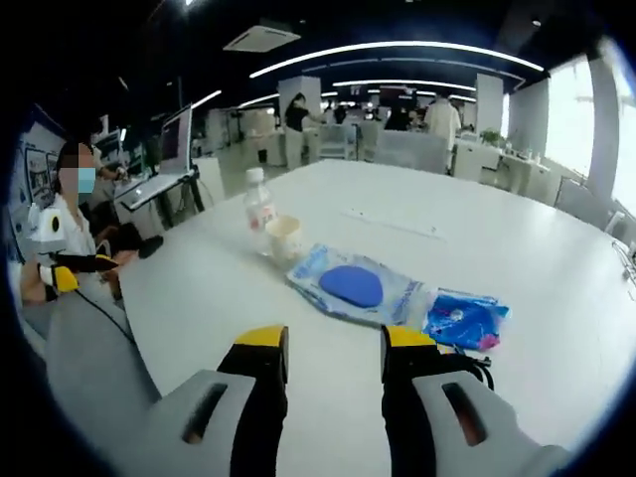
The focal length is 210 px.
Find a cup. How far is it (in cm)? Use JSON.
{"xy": [283, 229], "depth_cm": 37.9}
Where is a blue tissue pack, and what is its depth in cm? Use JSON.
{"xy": [407, 298], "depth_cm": 28.9}
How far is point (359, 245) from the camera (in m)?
0.444
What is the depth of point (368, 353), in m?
0.237
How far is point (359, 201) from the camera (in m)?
0.644
